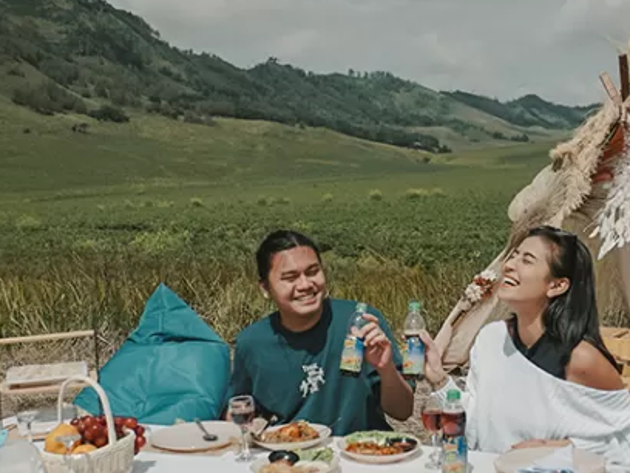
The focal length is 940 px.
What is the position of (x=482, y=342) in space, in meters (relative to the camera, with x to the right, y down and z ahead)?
(0.69, 0.43, 3.79)

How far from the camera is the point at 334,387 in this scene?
3.96 m

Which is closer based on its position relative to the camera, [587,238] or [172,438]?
[172,438]

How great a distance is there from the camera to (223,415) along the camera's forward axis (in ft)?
14.1

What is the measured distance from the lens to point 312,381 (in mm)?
3938

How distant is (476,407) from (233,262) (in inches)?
414

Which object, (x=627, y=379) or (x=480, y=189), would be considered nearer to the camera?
(x=627, y=379)

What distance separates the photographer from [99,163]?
8200 centimetres

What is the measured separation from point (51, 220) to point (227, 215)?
810 cm

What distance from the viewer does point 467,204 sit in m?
52.3

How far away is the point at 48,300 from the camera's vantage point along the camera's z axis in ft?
32.2

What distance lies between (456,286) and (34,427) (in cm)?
613

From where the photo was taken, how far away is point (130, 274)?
36.8 feet

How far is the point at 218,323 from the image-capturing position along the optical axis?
31.1 ft

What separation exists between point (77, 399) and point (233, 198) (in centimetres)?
5959

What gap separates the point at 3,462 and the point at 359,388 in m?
1.48

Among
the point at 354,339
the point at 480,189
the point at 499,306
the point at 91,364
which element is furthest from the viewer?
the point at 480,189

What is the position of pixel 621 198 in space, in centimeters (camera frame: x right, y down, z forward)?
(205, -25, 605)

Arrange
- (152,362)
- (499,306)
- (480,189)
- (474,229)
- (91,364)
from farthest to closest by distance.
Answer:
(480,189), (474,229), (91,364), (499,306), (152,362)

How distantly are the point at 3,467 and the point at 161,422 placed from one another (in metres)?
1.96

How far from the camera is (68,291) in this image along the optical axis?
9928 mm

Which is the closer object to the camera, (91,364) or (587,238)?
(587,238)

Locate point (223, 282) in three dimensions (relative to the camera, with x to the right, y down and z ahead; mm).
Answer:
(-1023, 518, 11039)
